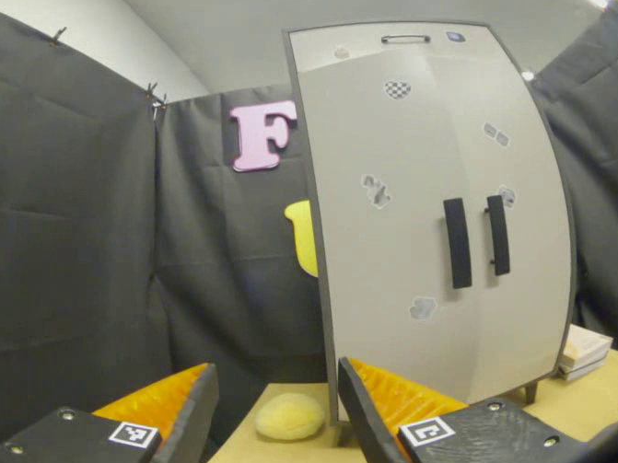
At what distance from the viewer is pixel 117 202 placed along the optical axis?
0.871 m

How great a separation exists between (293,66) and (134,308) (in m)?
0.966

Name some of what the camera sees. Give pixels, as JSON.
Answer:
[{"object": "cabinet", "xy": [435, 211]}]

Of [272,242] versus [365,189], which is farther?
[272,242]

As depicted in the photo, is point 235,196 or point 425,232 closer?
point 425,232

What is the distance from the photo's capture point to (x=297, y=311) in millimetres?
1036

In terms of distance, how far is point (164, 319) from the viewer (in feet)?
3.229

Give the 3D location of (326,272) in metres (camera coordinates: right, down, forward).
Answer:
(0.032, 0.083, 0.526)

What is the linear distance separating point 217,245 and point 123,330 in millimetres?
500

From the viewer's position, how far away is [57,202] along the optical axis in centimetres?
61.2

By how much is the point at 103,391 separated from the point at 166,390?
867 millimetres

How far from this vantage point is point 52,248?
0.572m

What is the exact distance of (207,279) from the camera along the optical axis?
1036 millimetres

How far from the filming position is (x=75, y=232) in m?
0.671

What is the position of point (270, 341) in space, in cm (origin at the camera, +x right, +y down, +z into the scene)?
(-13.4, 47.0, 102.3)

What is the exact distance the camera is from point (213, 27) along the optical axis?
1.922 m

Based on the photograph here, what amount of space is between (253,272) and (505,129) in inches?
36.60

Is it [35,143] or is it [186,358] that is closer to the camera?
[35,143]
